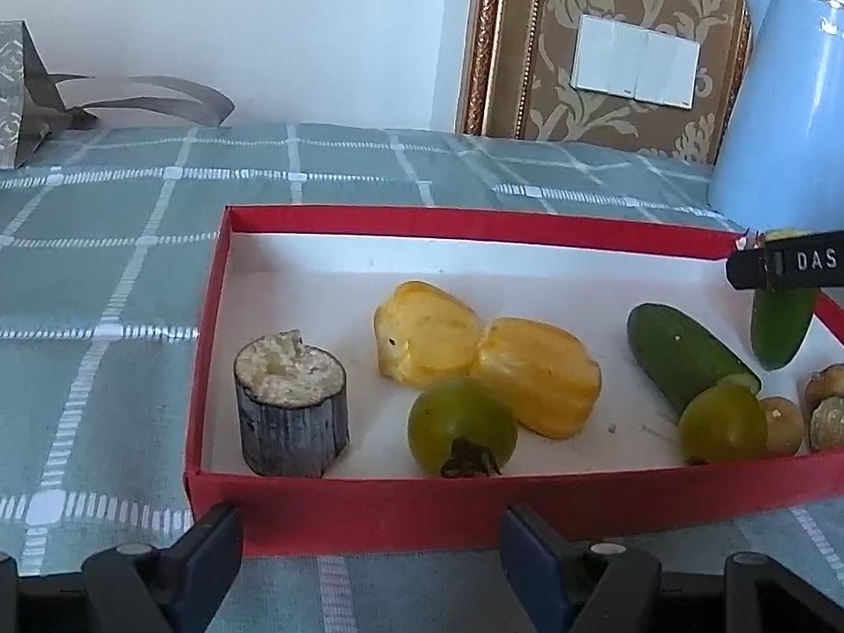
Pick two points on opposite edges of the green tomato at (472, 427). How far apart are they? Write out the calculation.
Real size ~ 3.4 cm
Edge pixels: (408, 427), (516, 427)
Size in the image = 516 - 408 = 108 px
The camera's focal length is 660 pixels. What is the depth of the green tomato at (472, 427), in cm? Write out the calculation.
Depth = focal length * real size / size in the image = 660 * 3.4 / 108 = 20.8 cm
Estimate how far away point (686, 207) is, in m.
0.516
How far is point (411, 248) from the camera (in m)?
0.330
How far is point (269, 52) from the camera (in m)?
0.700
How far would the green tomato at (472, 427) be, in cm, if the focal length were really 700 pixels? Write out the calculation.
Depth = focal length * real size / size in the image = 700 * 3.4 / 108 = 22.0 cm
